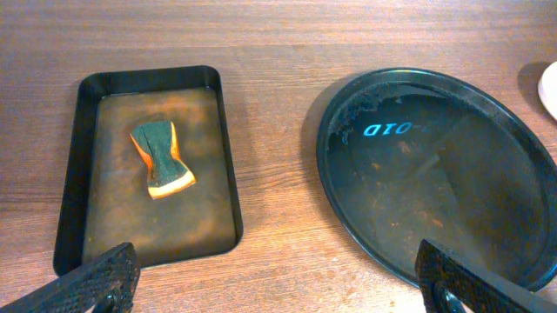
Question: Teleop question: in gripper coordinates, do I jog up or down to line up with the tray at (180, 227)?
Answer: Down

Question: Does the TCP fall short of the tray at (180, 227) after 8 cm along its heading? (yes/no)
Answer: Yes

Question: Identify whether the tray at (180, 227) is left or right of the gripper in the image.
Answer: left

